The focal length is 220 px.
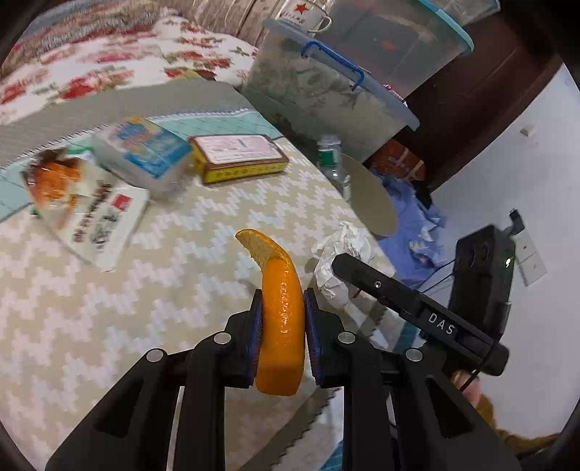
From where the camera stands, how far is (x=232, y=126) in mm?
302

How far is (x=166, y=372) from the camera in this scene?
2.42 inches

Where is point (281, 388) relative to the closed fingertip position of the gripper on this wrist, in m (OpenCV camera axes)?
(-0.001, 0.039, -0.034)

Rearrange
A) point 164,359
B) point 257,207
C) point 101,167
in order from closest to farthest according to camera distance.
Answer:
point 164,359, point 101,167, point 257,207

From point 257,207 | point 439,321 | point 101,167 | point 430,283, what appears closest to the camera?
point 439,321

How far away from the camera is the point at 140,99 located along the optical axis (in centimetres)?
23.9

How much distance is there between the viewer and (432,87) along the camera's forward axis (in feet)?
2.595

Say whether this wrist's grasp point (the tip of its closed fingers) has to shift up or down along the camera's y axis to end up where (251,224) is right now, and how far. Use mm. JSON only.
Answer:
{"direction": "up", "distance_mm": 54}

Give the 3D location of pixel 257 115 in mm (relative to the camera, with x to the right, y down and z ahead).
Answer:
(-49, -229, 349)

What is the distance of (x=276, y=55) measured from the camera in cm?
40.1

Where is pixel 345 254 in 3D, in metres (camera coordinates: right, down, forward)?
(0.047, 0.008, 0.167)

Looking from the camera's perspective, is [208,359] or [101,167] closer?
[208,359]

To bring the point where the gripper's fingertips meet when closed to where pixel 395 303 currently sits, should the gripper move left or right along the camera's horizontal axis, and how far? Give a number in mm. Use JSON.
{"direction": "right", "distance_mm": 72}

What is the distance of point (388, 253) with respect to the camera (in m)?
0.668

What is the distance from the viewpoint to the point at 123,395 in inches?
1.71

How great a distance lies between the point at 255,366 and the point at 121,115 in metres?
0.331

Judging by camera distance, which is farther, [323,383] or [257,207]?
[257,207]

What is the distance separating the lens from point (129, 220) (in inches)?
5.97

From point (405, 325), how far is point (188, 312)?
0.894 feet

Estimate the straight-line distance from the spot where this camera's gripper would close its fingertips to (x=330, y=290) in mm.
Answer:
53

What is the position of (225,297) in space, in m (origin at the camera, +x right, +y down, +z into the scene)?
(-0.046, 0.042, 0.165)

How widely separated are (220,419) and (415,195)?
1.045 meters

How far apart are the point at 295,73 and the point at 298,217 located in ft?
1.342

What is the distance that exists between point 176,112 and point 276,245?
10.91 inches

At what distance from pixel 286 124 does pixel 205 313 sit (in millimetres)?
527

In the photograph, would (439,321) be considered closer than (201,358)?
No

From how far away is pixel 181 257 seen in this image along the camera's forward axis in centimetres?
16.2
